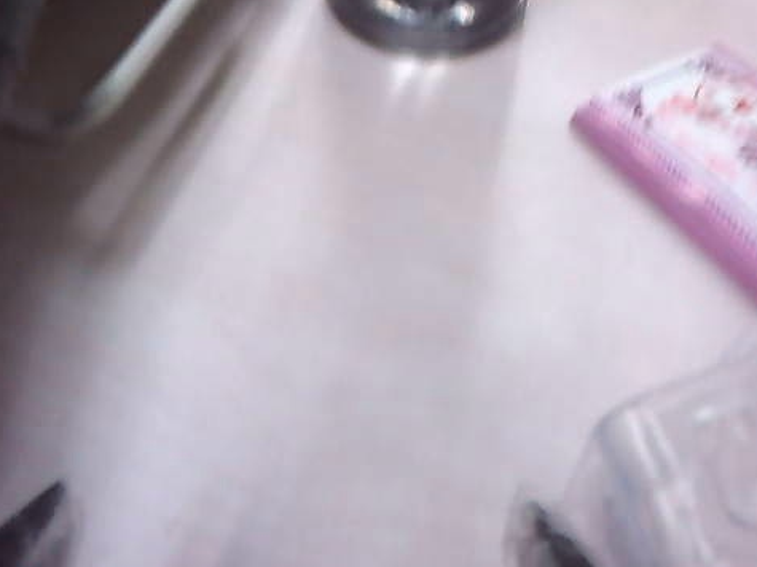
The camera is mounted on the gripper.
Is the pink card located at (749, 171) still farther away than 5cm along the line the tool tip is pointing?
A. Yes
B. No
A.

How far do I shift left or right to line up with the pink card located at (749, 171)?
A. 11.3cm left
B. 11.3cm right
B.

